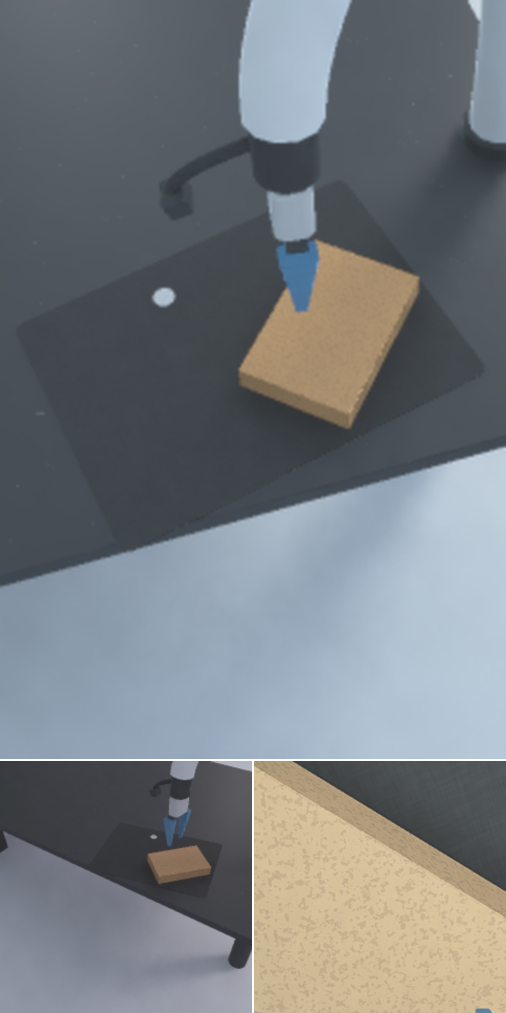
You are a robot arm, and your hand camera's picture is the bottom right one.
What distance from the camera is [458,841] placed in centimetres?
23.9

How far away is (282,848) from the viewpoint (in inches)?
8.20

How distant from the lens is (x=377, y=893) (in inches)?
8.41

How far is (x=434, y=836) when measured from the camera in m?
0.239

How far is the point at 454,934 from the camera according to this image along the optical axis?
219 mm

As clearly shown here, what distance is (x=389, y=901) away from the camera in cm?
21.4

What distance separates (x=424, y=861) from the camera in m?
0.217
